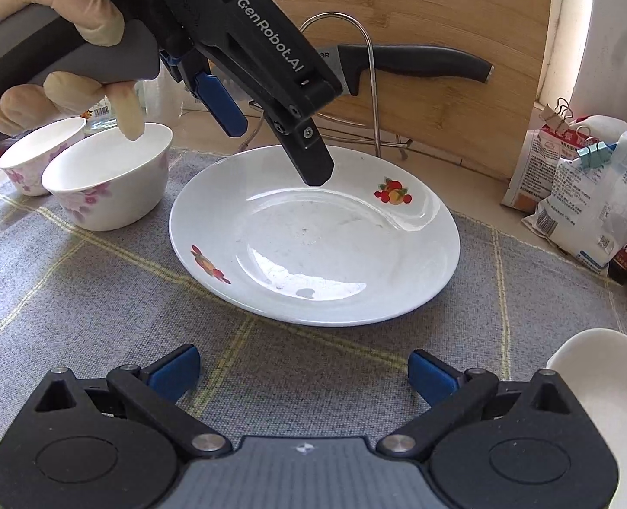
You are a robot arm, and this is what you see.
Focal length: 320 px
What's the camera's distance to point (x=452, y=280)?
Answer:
20.5 cm
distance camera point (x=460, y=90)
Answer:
22.5 cm
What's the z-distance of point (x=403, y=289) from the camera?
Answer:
17.0 cm
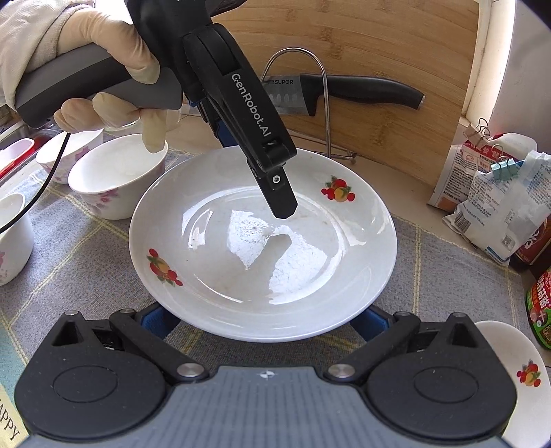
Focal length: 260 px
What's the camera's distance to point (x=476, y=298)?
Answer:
18.6 cm
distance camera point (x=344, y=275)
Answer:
15.1 cm
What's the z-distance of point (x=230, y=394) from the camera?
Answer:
4.8 cm
